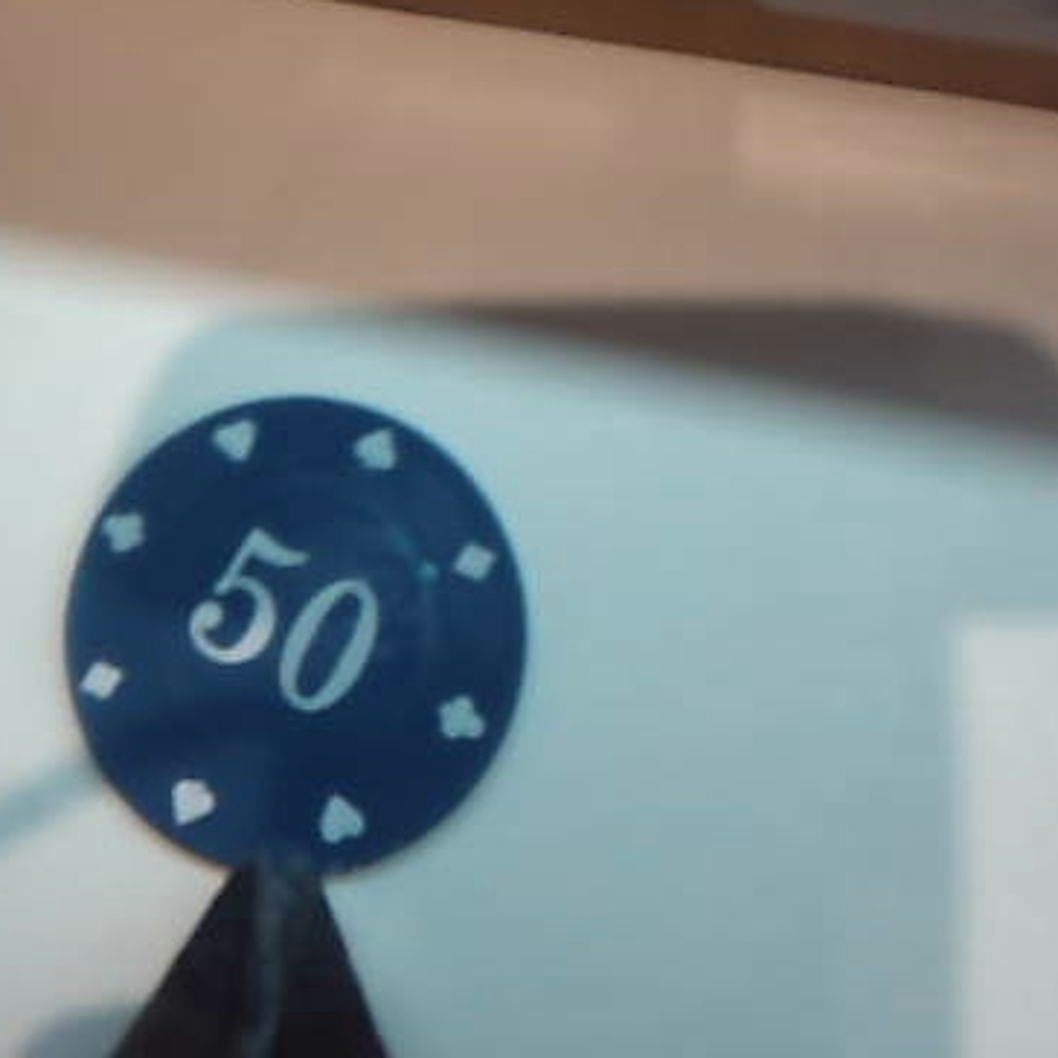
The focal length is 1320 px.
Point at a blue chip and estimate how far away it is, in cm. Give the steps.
Position in the image: (295, 629)
Opposite edges: (68, 635), (524, 635)
Apparent size = 524 - 68 = 456 px
Actual size ~ 3.9 cm
Depth = focal length * actual size / apparent size = 1320 * 3.9 / 456 = 11.3 cm
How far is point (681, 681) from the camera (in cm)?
10.6
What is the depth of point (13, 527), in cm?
11.6
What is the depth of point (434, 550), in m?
0.110
